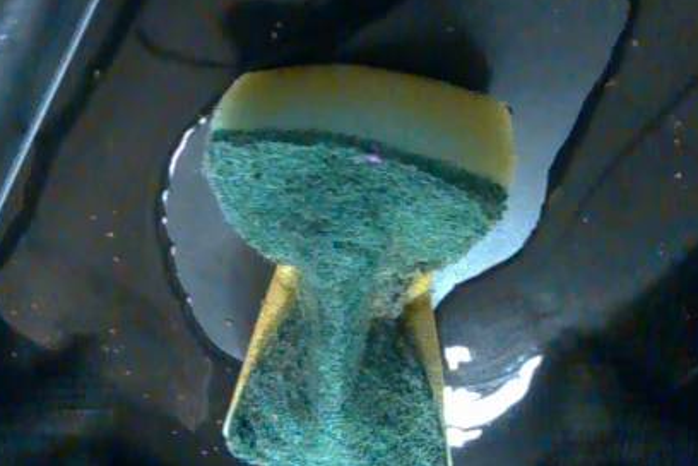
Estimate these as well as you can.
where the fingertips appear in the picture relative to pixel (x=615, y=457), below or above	above
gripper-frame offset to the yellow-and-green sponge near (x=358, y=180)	right by 0.5 centimeters, up by 3.0 centimeters and forward by 1.0 centimeters
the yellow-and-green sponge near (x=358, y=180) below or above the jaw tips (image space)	above
